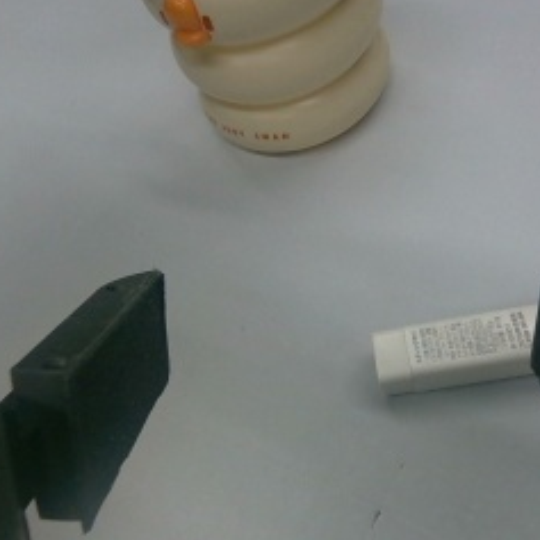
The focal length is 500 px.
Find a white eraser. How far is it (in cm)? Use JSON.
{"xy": [454, 345], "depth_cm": 16.7}
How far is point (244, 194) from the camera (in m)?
0.251
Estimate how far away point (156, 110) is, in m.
0.302
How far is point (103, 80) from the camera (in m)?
0.332
